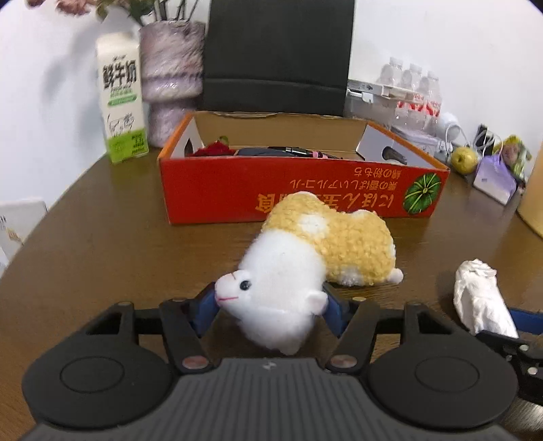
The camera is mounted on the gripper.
Question: I'd like the distance from the camera to the milk carton at [124, 109]. In inches, please.
Answer: approximately 13.1 inches

Question: Let me know how far beyond the spot at [260, 381] the spot at [461, 77] sits along the viewing direction. In inches, please.
Answer: approximately 16.5 inches

Question: Find the depth of the spot at [157, 101]. In inches, please.
Answer: approximately 14.3 inches

Question: Can you tell me which is farther away, the spot at [217, 189] or the vase at [170, 78]?
Answer: the vase at [170, 78]

